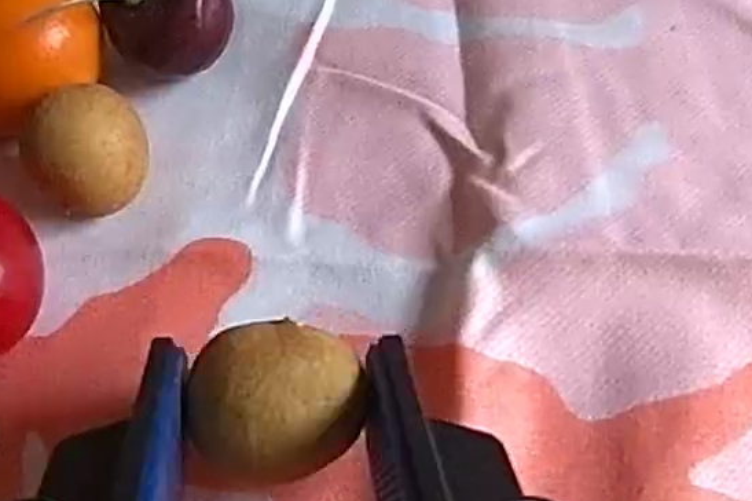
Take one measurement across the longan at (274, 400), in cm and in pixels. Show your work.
Physical span ≈ 2.3 cm
Endpoints: (267, 321), (283, 482)
Apparent span = √((283 - 267)² + (482 - 321)²) = 162 px
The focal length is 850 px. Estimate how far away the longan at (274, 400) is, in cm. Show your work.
Distance = focal length · physical span / apparent span = 850 · 2.3 / 162 = 12.1 cm
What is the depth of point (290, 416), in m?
0.110
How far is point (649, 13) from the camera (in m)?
0.181
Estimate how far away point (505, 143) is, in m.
0.162
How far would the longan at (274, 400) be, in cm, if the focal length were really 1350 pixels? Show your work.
Distance = focal length · physical span / apparent span = 1350 · 2.3 / 162 = 19.2 cm
